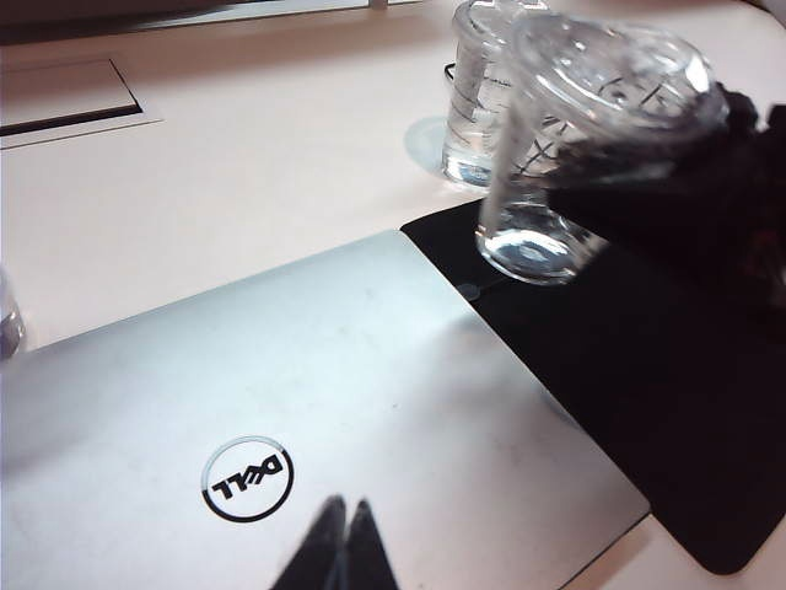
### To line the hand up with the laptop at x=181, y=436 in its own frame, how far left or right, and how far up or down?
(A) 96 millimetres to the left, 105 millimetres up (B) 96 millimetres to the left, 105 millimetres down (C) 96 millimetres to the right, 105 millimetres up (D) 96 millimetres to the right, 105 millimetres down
(B) 96 millimetres to the left, 105 millimetres down

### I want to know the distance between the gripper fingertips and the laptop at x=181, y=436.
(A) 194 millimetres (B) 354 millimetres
(A) 194 millimetres

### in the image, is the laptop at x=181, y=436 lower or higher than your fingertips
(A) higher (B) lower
(A) higher

